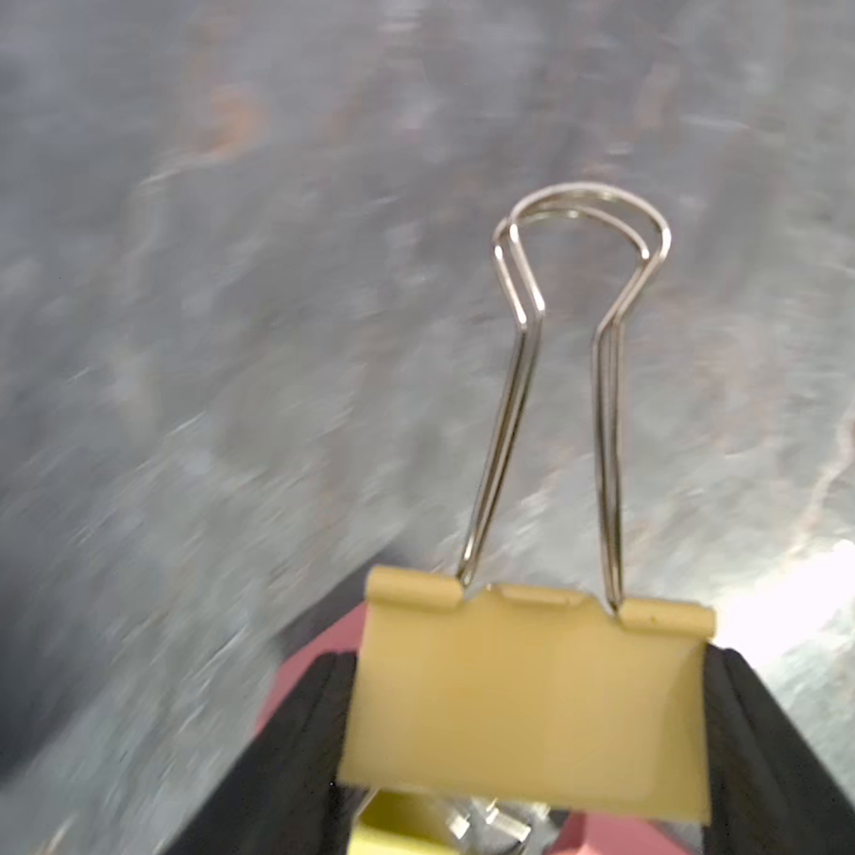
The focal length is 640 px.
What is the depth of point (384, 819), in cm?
15.9
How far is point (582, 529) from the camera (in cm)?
16.5
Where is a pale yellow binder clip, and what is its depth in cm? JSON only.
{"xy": [522, 692], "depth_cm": 8.8}
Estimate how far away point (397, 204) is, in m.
0.16
